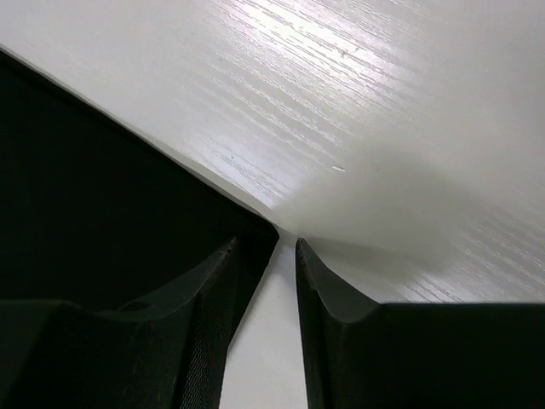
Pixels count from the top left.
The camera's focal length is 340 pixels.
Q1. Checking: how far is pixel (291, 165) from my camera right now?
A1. 14.1 cm

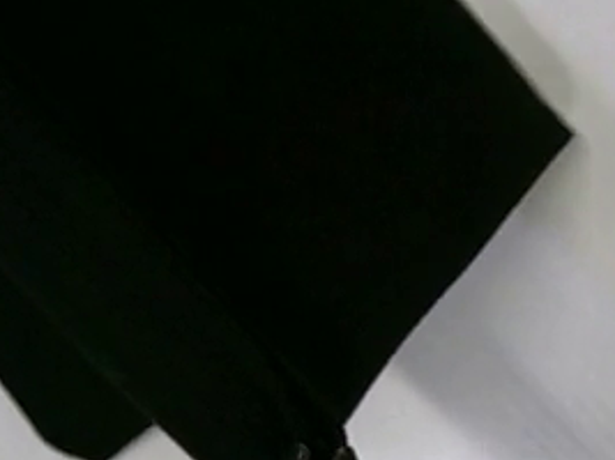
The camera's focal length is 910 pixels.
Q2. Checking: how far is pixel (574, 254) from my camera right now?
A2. 25.2 cm

